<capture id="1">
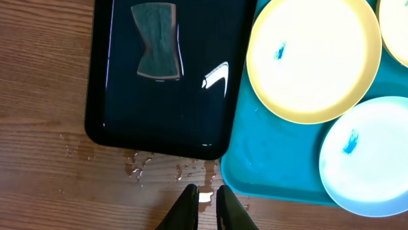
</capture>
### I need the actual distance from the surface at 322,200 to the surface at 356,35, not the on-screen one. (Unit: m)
0.257 m

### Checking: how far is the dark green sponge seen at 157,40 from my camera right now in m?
0.273 m

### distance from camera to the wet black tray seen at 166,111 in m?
0.314 m

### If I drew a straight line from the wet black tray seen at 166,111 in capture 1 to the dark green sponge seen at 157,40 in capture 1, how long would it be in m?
0.097 m

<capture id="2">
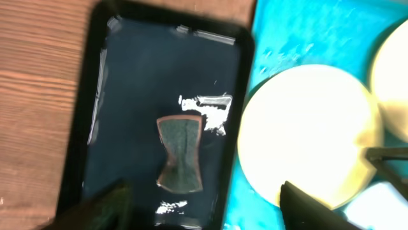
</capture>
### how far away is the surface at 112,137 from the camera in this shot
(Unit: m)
0.261 m

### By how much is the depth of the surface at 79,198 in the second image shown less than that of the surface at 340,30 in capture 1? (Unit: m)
0.041 m

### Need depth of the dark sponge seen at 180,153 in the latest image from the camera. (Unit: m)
0.251 m

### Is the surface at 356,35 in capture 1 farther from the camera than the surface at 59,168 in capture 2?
yes

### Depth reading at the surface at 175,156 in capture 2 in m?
0.251 m

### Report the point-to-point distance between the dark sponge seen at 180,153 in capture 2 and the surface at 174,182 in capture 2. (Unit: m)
0.039 m

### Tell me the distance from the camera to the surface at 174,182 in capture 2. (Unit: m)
0.256 m

